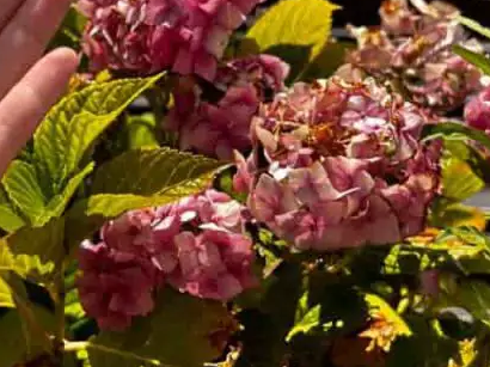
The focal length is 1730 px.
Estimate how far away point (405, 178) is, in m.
1.141
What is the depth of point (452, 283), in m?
1.234
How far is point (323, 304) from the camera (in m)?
1.199
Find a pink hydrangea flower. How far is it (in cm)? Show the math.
Pixel: (340, 166)
Endpoints: (237, 164), (438, 169)
Apparent size = √((438 − 237)² + (169 − 164)²) = 201 px
Physical size ≈ 13.2 cm
Depth = focal length × physical size ÷ apparent size = 1730 × 13.2 ÷ 201 = 113.6 cm
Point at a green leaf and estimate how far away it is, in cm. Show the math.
Pixel: (81, 124)
Endpoints: (40, 165), (160, 74)
Apparent size = √((160 − 40)² + (165 − 74)²) = 151 px
Physical size ≈ 10.7 cm
Depth = focal length × physical size ÷ apparent size = 1730 × 10.7 ÷ 151 = 122.6 cm
